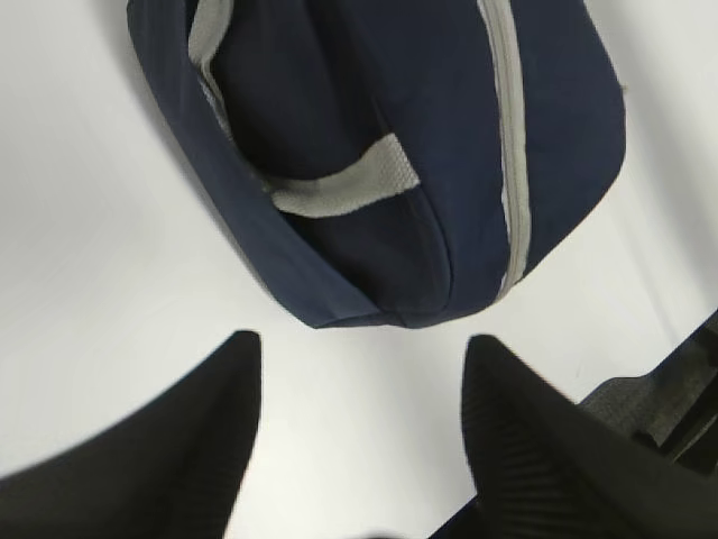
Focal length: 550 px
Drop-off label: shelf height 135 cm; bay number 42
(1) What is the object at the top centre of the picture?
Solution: It is a piece of fabric, apparently a bag, with strips of webbing on it.
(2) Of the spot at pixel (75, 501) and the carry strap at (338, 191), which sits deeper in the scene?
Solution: the carry strap at (338, 191)
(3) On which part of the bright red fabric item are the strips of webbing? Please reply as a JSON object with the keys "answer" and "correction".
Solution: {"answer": null, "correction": "The fabric item bearing the webbing is dark blue, not bright red."}
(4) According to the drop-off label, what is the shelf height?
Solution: 135 cm
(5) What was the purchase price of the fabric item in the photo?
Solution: The photo cannot show its price.
